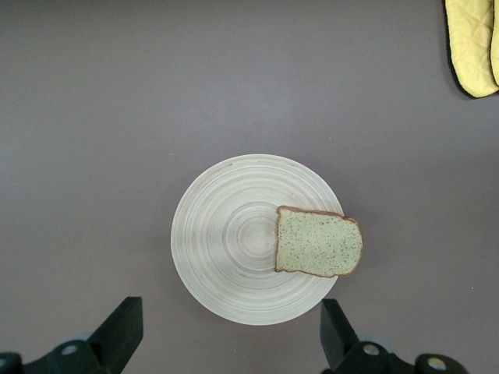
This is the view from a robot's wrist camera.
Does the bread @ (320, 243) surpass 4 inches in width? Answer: Yes
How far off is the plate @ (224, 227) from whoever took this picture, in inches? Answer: About 21.2 inches
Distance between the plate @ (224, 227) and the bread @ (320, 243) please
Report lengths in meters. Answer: About 0.168 meters
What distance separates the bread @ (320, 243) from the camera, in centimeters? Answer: About 50.4 centimeters
